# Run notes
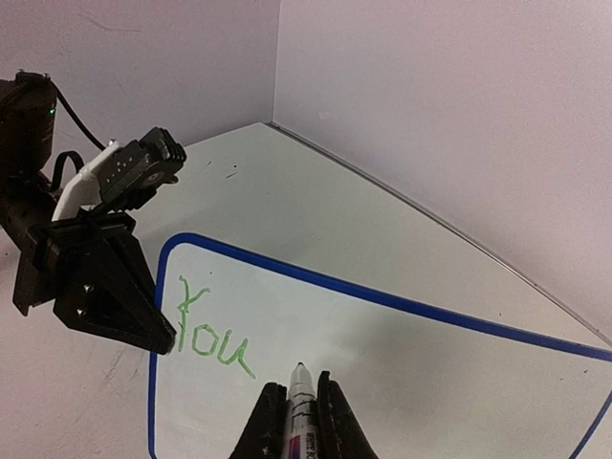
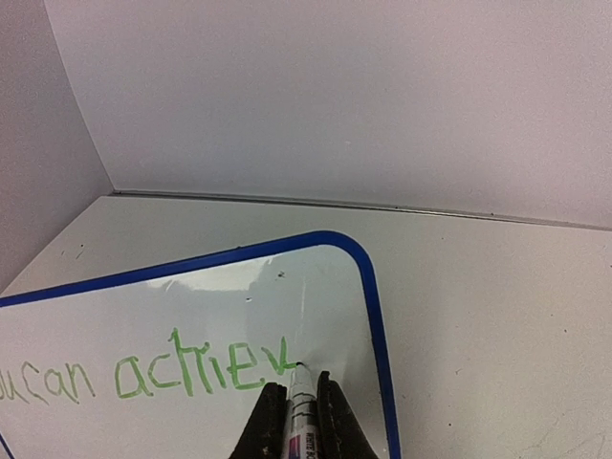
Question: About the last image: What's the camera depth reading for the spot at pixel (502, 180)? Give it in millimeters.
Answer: 411 millimetres

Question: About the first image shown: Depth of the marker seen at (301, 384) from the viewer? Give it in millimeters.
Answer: 93 millimetres

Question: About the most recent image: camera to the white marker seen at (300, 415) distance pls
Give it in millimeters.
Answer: 74 millimetres

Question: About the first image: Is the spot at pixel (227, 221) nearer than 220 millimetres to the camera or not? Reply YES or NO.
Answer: NO

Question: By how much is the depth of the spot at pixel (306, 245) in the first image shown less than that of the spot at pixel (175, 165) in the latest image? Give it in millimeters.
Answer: 165 millimetres

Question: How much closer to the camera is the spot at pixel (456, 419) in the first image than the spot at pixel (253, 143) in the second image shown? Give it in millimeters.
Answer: 383 millimetres

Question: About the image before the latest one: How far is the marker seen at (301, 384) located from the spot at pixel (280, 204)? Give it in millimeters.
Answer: 444 millimetres

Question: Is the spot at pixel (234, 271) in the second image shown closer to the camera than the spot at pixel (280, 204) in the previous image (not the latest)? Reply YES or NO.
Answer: YES

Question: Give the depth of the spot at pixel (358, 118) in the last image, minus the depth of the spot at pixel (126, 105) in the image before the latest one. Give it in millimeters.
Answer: -67 millimetres

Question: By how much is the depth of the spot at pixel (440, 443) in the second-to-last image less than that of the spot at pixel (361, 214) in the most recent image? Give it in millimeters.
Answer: 329 millimetres

